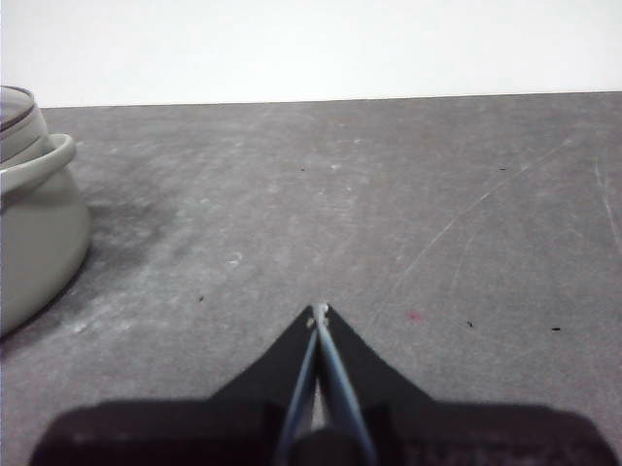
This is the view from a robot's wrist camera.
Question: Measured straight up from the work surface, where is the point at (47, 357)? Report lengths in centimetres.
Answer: Its height is 0.0cm.

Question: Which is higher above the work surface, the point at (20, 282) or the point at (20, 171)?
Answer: The point at (20, 171) is higher.

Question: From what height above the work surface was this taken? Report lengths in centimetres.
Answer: It's 21.6cm up.

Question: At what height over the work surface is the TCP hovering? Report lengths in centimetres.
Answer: The tips are 12.2cm up.

